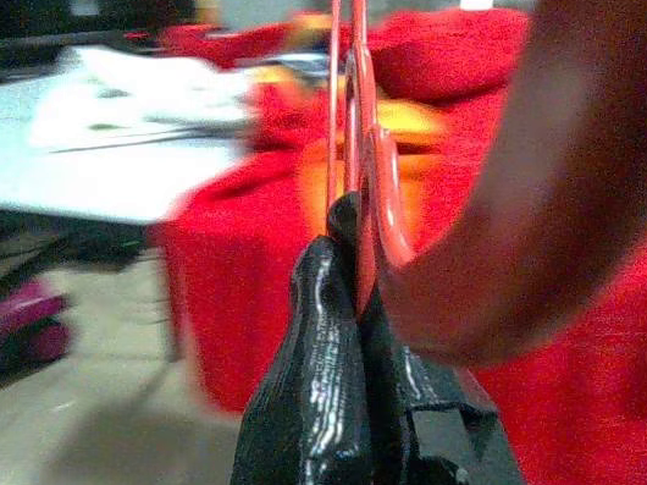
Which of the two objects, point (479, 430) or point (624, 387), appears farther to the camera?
point (624, 387)

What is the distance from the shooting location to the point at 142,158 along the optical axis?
0.40m

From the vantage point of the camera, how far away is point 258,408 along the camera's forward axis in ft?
0.21

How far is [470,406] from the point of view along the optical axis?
0.06m

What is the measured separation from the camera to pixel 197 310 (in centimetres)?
25.5

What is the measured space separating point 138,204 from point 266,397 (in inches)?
10.97

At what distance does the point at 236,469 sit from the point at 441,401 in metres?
0.03

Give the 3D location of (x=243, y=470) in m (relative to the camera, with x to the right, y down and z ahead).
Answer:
(-0.010, 0.028, 0.061)

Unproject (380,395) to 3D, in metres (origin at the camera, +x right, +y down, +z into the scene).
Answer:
(0.008, 0.020, 0.066)

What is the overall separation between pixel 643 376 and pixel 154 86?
0.42 metres

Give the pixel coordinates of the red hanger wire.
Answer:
(349, 110)

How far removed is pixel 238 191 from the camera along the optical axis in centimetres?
27.7

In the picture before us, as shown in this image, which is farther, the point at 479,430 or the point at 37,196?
the point at 37,196

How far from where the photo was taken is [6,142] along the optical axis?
0.42m

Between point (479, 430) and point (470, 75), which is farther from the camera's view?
point (470, 75)

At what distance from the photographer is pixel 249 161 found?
29.6 cm

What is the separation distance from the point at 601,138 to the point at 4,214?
352mm

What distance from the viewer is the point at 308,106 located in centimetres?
32.8
